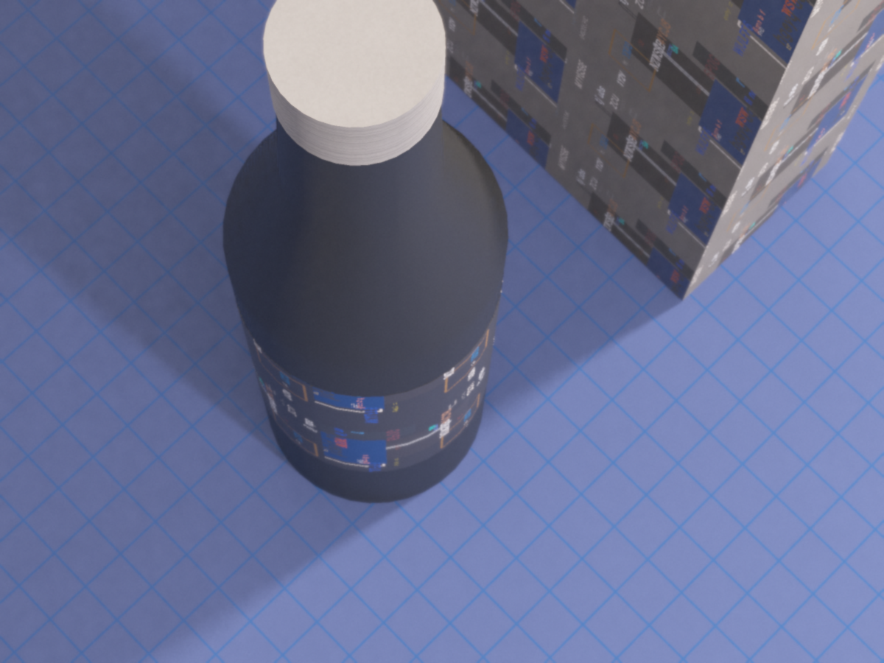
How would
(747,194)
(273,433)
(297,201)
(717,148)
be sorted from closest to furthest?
(297,201), (717,148), (747,194), (273,433)

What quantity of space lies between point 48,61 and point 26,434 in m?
0.111

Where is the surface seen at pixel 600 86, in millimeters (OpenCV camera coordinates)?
(39, -60, 489)

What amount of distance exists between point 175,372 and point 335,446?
0.086 metres

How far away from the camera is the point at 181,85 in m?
0.573

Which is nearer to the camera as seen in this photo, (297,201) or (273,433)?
(297,201)

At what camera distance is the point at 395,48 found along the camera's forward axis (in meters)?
0.326

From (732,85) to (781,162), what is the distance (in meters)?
0.074

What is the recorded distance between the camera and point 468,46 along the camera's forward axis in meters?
0.542

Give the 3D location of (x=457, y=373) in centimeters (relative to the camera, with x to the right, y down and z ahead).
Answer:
(0.4, 0.9, 43.9)

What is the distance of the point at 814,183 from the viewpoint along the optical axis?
22.34 inches

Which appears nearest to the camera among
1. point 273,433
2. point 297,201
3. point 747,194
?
point 297,201

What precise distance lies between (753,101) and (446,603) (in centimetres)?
17.4

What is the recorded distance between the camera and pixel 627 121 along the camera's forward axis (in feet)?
1.612

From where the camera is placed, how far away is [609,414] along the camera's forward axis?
54.7 centimetres

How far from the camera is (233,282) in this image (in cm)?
41.0

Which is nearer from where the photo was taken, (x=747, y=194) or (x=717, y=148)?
(x=717, y=148)

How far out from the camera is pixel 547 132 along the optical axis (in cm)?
54.2

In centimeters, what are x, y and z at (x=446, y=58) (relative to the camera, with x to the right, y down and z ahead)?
(0.1, -7.8, 56.3)

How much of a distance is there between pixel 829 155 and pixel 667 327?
0.221ft

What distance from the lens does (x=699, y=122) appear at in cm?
45.7

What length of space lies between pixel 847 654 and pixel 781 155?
13.8cm

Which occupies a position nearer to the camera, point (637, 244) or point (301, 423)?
point (301, 423)
